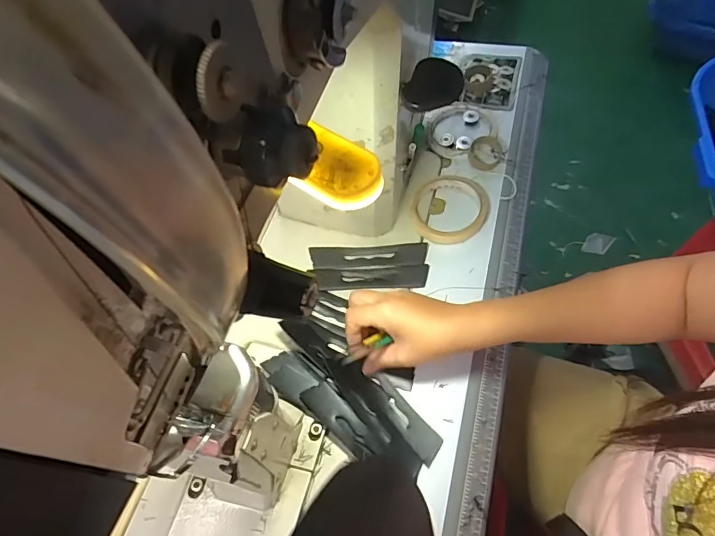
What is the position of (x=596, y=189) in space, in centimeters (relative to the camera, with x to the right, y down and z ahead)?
(73.4, -24.0, 135.7)

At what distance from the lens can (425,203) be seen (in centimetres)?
56.8

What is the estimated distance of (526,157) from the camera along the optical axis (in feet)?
1.883

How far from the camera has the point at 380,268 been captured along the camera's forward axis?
509 millimetres

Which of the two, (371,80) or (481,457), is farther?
(481,457)

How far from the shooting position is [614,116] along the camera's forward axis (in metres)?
1.482

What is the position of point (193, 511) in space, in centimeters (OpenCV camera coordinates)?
(-13.5, 20.4, 39.9)

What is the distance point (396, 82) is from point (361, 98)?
0.030 m

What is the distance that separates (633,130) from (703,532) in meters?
1.530

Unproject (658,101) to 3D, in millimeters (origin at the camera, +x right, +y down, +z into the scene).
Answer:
(982, -544, 1424)

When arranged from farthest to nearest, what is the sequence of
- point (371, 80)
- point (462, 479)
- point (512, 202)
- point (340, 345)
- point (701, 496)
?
point (512, 202), point (340, 345), point (462, 479), point (371, 80), point (701, 496)

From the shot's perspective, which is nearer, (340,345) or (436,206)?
(340,345)

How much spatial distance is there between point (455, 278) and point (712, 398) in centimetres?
27.1

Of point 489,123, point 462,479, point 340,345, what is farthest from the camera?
point 489,123

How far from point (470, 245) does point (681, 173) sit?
1187 mm

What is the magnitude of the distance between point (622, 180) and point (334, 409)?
1.316 metres

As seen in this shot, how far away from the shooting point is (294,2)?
0.157 metres

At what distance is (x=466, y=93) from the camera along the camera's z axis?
62.3 cm

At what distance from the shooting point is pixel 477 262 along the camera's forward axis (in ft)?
1.646

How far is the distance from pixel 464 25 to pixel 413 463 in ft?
6.038

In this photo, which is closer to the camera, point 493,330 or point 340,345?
point 493,330

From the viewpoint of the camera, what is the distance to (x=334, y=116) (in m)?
0.378

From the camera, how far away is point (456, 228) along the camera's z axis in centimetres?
53.4
